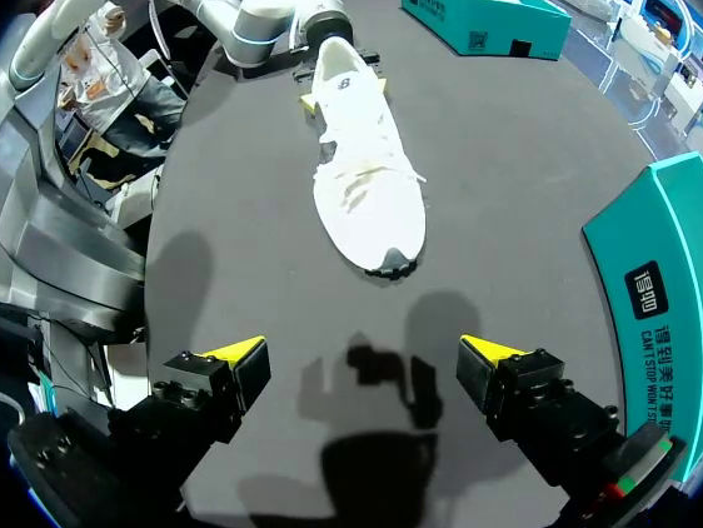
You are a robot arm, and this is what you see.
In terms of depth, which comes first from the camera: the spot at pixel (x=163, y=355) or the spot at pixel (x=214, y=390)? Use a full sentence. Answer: From the camera's viewpoint, the closer of the spot at pixel (x=163, y=355) and the spot at pixel (x=214, y=390) is the spot at pixel (x=214, y=390).
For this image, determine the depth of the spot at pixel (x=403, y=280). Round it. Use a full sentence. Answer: In camera coordinates, the spot at pixel (x=403, y=280) has a depth of 26 centimetres.
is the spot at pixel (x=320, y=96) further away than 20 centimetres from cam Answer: Yes
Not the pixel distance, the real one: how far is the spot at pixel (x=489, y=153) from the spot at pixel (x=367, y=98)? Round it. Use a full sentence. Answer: Measured point to point, the spot at pixel (x=489, y=153) and the spot at pixel (x=367, y=98) are 17 centimetres apart.
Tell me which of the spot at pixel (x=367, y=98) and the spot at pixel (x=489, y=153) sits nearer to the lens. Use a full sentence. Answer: Checking the spot at pixel (x=367, y=98) against the spot at pixel (x=489, y=153), the one with less depth is the spot at pixel (x=367, y=98).
